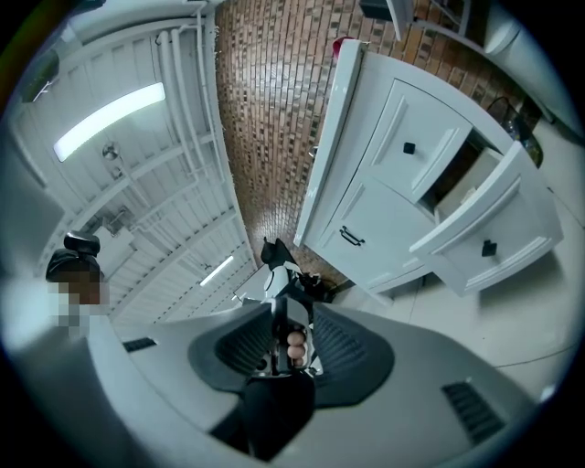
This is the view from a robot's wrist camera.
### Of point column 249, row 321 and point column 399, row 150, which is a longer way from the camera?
point column 399, row 150

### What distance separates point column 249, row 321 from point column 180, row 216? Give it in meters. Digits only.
2.5

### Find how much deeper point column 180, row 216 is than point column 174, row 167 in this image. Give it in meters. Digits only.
0.4

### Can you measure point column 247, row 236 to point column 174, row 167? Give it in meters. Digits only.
2.1

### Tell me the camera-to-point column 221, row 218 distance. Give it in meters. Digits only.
2.5

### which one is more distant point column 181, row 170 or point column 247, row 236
point column 247, row 236

